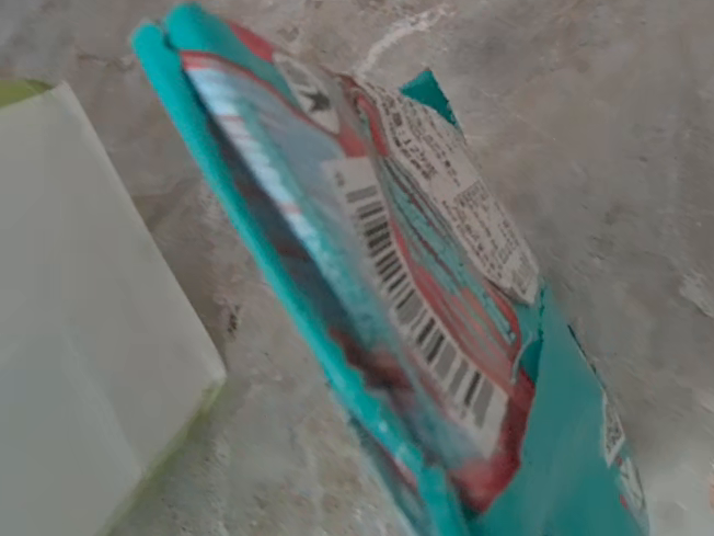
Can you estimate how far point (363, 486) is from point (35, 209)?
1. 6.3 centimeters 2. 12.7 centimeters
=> 2
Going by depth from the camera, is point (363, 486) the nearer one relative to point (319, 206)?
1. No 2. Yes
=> 1
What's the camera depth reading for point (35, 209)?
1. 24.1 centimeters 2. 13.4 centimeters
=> 1
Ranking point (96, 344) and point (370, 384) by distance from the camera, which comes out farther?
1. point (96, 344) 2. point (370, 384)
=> 1
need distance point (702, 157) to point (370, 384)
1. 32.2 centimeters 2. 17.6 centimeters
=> 2
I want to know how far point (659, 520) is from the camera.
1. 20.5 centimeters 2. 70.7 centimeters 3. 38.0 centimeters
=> 1
